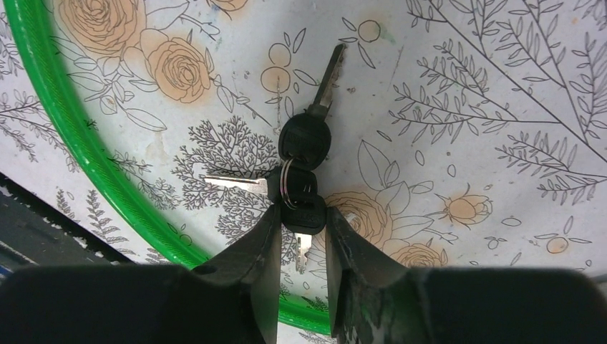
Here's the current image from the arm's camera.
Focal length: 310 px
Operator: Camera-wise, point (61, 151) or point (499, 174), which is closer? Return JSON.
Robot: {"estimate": "point (499, 174)"}
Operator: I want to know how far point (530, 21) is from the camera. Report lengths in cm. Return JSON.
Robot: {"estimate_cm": 11.1}
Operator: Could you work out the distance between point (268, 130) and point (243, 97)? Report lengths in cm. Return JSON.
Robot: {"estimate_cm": 1.8}
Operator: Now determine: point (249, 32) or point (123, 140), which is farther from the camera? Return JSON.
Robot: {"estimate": "point (123, 140)"}
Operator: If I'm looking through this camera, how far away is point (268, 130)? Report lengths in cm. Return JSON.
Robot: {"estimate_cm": 14.0}
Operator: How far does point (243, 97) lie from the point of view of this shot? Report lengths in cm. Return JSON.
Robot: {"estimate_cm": 13.6}
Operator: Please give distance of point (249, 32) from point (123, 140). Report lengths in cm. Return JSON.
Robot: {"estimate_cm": 8.3}
